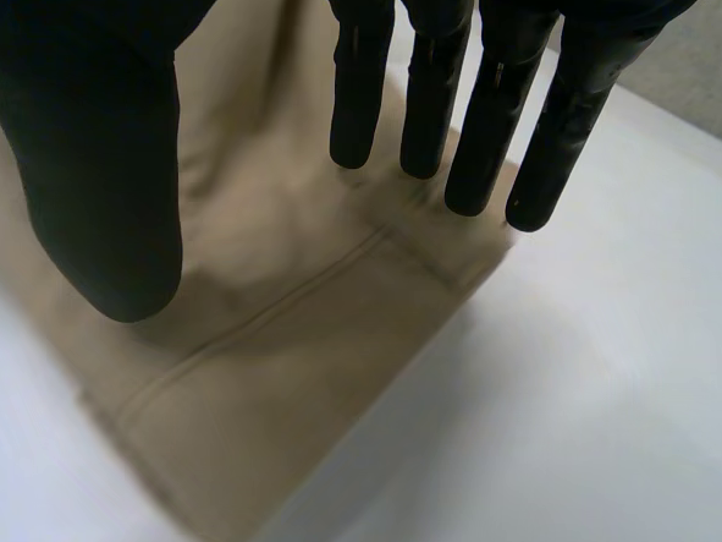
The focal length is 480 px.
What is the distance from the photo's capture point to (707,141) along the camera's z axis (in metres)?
0.60

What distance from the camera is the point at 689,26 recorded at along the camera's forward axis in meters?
0.63

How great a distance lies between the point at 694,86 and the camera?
0.64 meters

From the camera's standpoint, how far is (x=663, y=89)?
665 millimetres

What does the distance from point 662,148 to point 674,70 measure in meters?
0.16

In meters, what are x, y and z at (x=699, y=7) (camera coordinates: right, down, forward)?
(0.429, -0.333, 0.615)

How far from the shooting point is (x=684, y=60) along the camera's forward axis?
2.096 feet

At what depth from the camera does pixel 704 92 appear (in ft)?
2.07

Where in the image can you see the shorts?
(286, 318)

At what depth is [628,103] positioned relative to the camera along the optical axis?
645mm

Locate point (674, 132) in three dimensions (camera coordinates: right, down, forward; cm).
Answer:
(39.3, -17.3, 60.3)

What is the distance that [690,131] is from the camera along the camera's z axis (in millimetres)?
612
